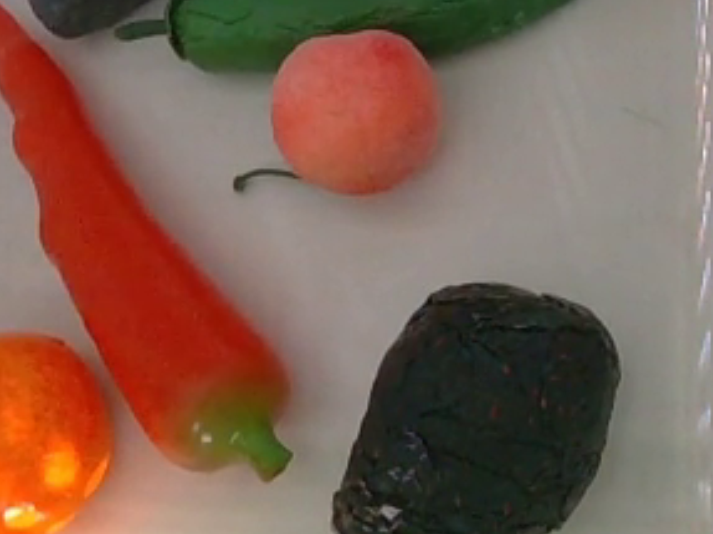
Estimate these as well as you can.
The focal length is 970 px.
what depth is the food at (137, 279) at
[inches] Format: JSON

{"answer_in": 10.8}

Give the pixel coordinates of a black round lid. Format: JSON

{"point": null}

